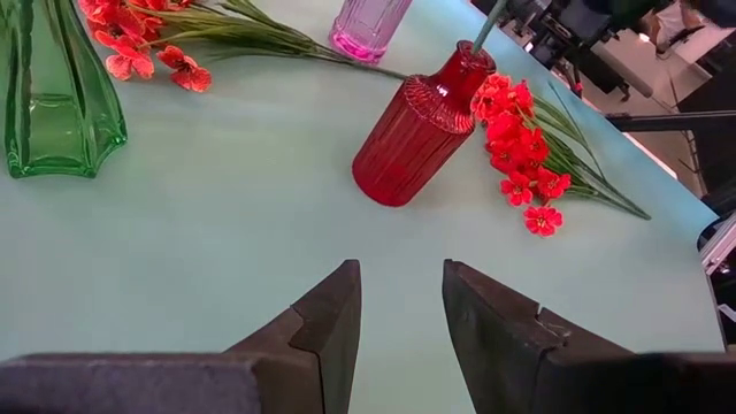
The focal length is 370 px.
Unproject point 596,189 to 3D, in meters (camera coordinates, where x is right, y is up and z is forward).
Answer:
(0.301, 0.029, 0.494)

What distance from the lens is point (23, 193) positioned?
0.603 feet

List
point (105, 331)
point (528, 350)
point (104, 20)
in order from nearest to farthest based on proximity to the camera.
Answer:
point (528, 350)
point (105, 331)
point (104, 20)

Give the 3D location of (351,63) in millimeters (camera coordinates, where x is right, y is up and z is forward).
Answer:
(-21, 154, 389)

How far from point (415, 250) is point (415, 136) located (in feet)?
0.287

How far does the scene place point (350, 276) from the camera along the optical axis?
9.2 centimetres

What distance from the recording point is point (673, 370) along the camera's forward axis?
0.035 meters

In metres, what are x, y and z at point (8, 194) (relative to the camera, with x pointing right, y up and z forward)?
(-0.177, 0.008, 0.180)

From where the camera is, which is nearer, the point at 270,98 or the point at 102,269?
the point at 102,269

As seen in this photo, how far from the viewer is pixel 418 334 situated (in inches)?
9.57

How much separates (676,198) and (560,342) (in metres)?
0.671

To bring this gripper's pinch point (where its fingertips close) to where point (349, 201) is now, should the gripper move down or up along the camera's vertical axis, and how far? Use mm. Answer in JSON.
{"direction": "up", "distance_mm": 26}

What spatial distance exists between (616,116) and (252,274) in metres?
0.619

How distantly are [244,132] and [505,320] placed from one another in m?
0.248

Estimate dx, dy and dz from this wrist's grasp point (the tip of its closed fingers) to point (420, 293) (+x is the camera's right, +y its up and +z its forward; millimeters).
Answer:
(24, -40, 153)

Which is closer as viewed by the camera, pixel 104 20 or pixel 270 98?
pixel 104 20

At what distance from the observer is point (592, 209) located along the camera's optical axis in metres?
0.457

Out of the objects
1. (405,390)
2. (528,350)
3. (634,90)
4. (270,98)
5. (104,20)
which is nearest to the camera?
(528,350)

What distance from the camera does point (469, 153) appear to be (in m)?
0.401

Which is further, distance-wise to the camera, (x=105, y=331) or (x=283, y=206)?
(x=283, y=206)

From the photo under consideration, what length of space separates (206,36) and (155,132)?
0.345ft

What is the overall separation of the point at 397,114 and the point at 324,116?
95 millimetres

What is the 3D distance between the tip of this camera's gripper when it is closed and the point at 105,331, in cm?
14.8

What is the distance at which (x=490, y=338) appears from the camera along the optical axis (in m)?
0.075

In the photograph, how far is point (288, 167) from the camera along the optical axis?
273 mm

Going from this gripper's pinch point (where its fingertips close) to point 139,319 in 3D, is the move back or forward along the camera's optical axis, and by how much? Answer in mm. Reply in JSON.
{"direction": "forward", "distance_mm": 67}

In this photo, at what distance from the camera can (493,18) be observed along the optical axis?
20.8cm
